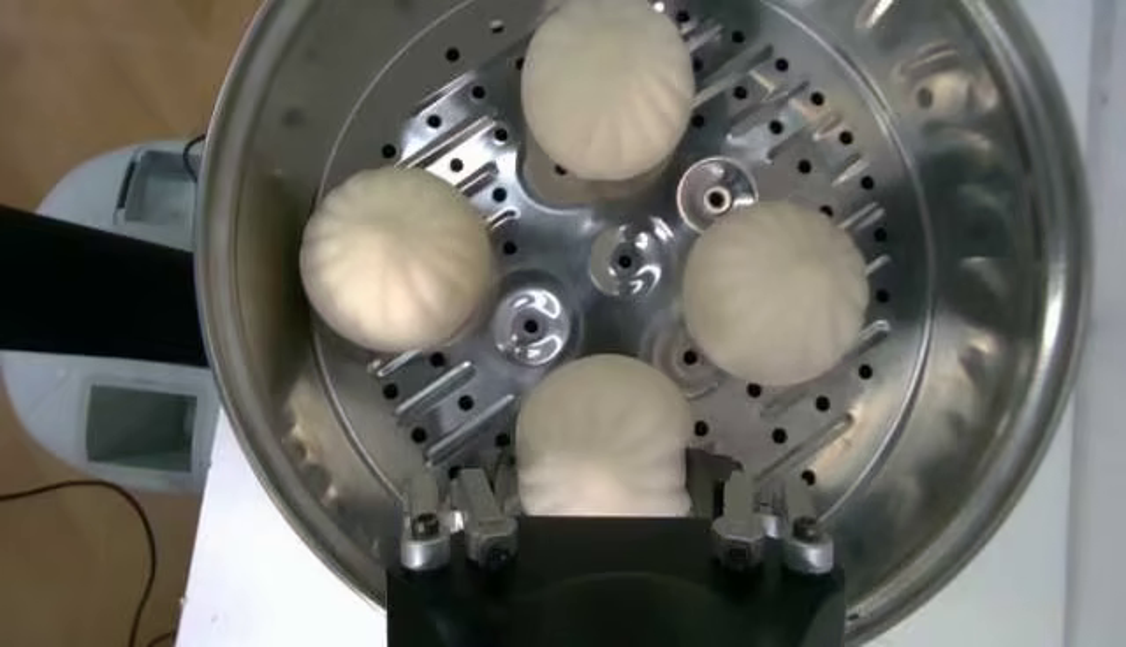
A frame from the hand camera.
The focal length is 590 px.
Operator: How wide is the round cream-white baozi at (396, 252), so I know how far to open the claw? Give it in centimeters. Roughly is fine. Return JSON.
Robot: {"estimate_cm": 7}
